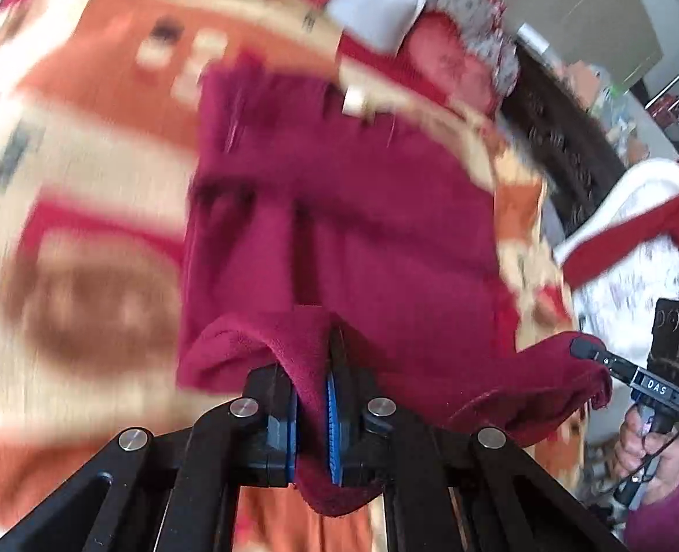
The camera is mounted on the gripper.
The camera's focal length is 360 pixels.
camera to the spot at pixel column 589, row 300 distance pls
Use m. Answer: 0.705
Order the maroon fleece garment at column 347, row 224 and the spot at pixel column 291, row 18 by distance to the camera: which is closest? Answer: maroon fleece garment at column 347, row 224
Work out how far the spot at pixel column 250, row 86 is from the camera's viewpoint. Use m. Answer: 0.312
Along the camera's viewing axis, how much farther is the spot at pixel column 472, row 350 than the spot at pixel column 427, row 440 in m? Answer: 0.296
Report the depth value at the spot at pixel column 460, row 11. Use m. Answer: 0.889
